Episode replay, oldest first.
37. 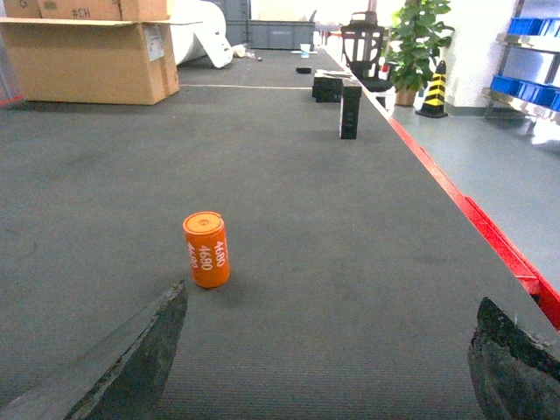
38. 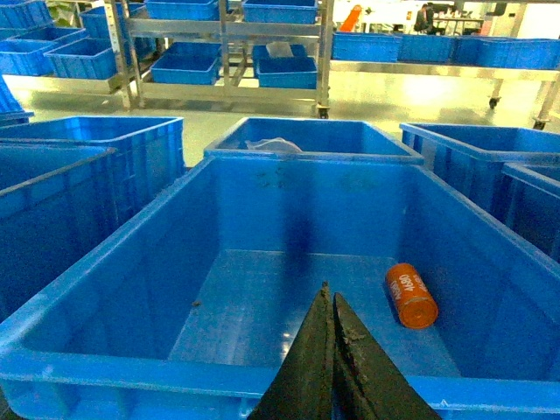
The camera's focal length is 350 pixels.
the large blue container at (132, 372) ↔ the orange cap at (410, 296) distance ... 33.1 cm
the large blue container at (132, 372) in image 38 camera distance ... 14.7 cm
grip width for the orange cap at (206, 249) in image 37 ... 4.2 cm
